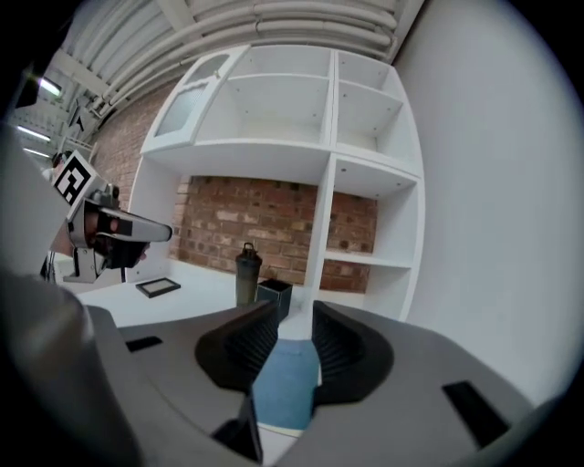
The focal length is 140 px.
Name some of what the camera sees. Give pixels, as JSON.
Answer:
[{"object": "book", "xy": [283, 388]}]

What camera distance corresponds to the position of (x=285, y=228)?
0.611 meters

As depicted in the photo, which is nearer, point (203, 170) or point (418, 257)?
point (418, 257)

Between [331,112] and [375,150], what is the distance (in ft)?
1.167

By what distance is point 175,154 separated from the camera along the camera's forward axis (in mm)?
359

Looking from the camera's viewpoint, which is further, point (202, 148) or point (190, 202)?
point (190, 202)

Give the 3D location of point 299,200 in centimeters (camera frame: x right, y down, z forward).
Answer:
(2.5, -15.4, 61.0)

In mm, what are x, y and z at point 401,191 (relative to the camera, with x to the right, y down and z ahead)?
(349, -141, 369)

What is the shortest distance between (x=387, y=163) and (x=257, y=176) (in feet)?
1.528

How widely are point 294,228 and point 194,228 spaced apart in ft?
1.698

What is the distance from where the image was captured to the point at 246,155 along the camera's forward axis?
376mm

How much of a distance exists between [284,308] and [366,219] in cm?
51.9

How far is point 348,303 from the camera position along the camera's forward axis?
1.721 feet

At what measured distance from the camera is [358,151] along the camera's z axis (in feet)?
1.002

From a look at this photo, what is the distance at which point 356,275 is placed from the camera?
60.1 centimetres

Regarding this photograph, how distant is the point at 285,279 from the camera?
0.608 m

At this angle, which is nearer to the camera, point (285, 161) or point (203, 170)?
point (285, 161)

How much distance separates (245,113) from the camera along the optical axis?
1.655ft
